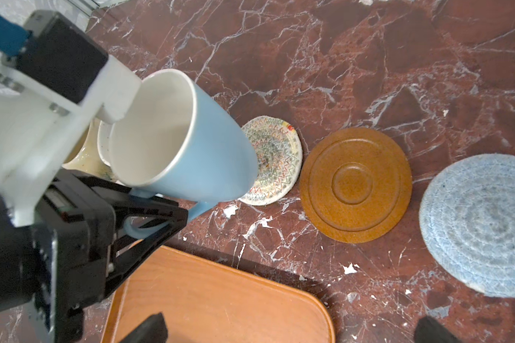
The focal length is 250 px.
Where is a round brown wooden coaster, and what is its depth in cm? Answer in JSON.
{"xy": [356, 184], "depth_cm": 25.1}
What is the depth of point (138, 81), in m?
0.146
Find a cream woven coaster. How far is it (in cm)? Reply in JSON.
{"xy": [274, 165], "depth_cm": 29.6}
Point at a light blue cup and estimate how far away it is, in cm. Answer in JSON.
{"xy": [186, 140], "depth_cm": 15.7}
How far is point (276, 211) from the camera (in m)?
0.290
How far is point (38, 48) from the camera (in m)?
0.108
